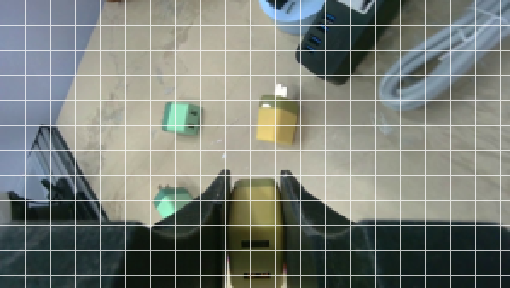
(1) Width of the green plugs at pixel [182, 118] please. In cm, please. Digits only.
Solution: 4.9
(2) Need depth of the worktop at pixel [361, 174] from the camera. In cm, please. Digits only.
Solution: 23.9
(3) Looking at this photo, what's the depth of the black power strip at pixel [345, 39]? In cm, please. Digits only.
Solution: 22.2
